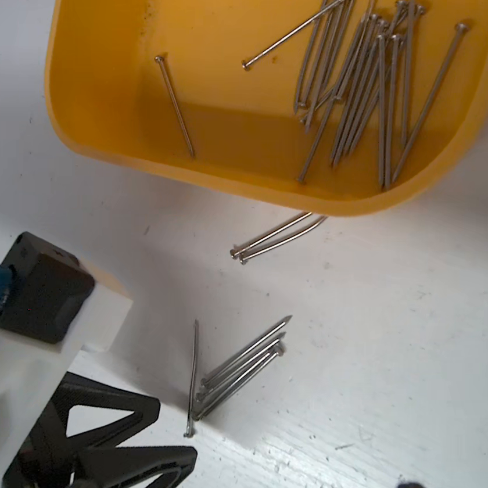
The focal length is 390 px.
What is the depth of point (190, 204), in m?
0.268
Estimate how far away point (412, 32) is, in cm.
19.9
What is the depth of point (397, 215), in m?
0.208
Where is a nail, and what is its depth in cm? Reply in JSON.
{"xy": [158, 59], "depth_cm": 27.4}
